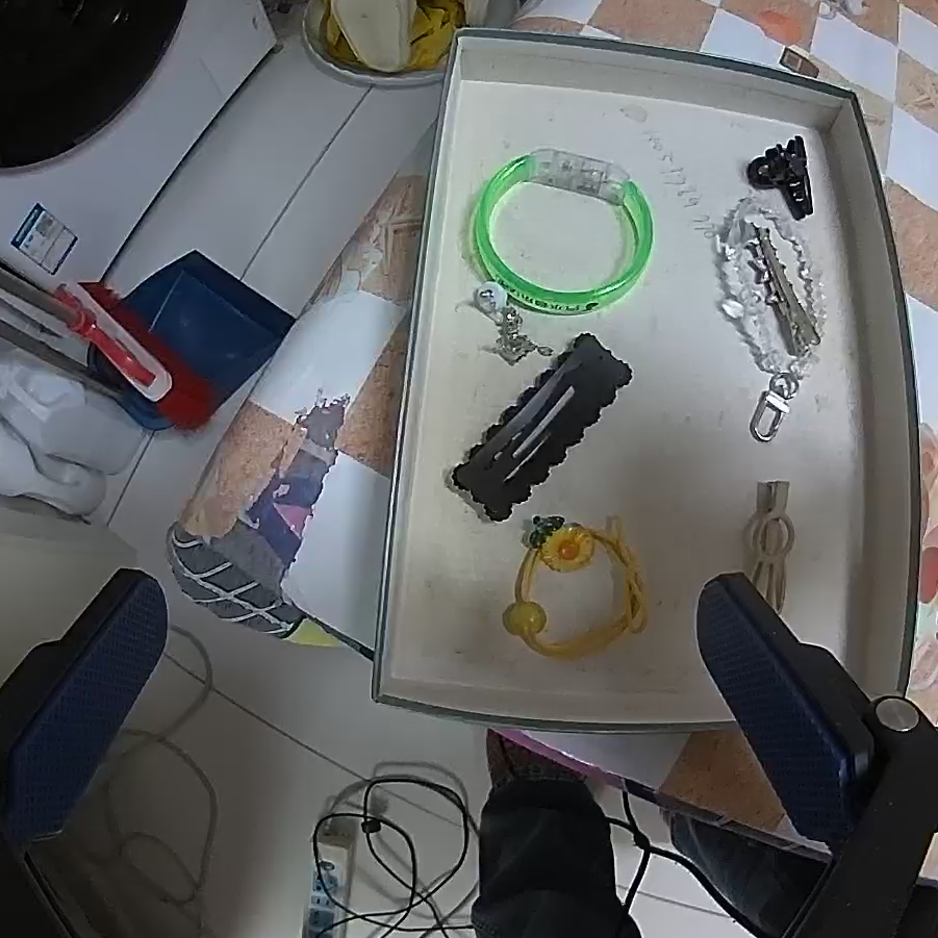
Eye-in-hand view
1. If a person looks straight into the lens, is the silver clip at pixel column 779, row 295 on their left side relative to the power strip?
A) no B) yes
B
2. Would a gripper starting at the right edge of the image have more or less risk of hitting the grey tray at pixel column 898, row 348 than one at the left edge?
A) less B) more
B
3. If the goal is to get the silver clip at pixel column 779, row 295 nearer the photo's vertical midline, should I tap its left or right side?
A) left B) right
B
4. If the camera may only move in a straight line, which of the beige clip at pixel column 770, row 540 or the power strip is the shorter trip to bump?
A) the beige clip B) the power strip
A
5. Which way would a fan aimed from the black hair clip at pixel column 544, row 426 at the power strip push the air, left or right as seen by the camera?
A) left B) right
A
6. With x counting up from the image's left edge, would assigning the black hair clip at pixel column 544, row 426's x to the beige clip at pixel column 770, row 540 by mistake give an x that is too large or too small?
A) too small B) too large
A
